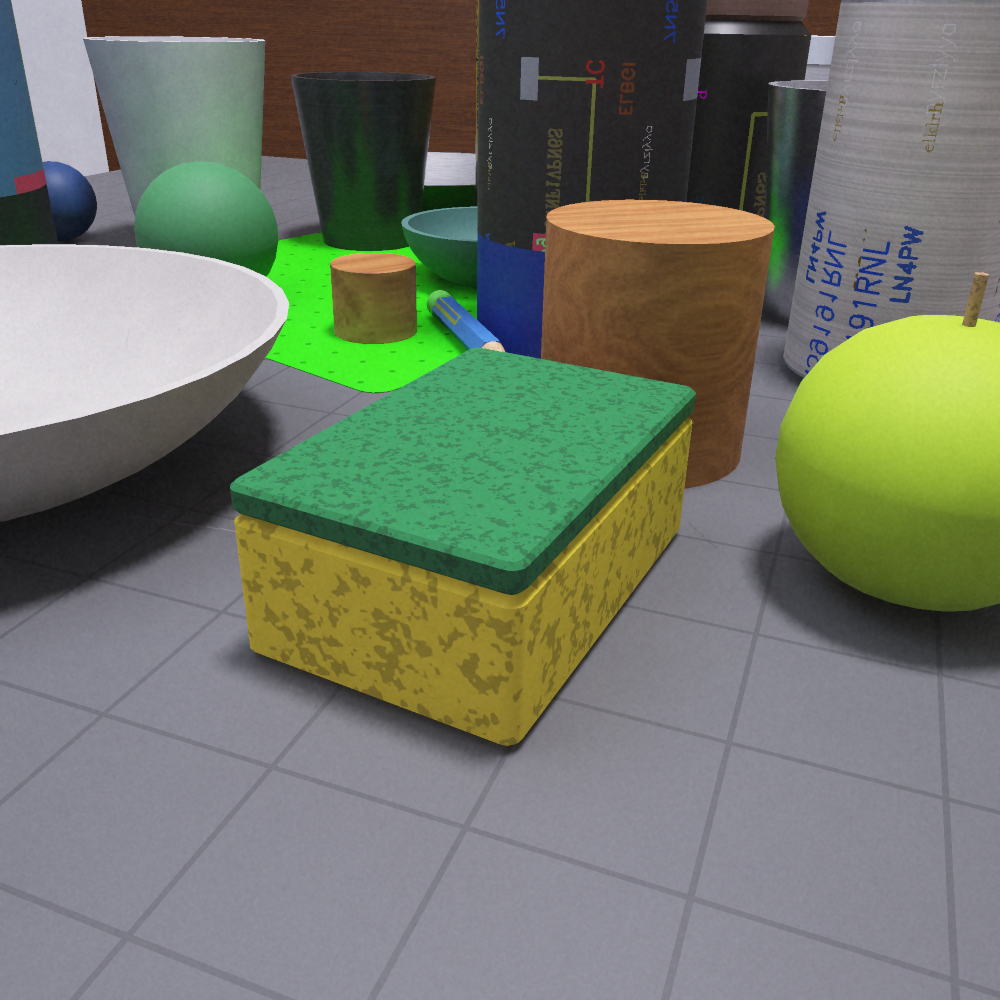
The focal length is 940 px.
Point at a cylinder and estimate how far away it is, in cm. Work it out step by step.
Position in the image: (663, 306)
Edges: (542, 323), (754, 355)
Span in pixels = √((754 - 542)² + (355 - 323)²) = 214 px
Actual span ≈ 5.6 cm
Depth = focal length · actual span / span in pixels = 940 · 5.6 / 214 = 24.6 cm
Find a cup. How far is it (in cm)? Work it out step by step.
Position in the image: (180, 103)
Edges: (108, 126), (262, 126)
Span in pixels = 262 - 108 = 154 px
Actual span ≈ 7.2 cm
Depth = focal length · actual span / span in pixels = 940 · 7.2 / 154 = 43.9 cm
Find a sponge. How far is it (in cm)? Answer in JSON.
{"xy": [464, 534], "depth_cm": 15.2}
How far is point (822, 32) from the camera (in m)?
3.210
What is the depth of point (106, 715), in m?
0.168
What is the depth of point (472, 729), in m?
0.162
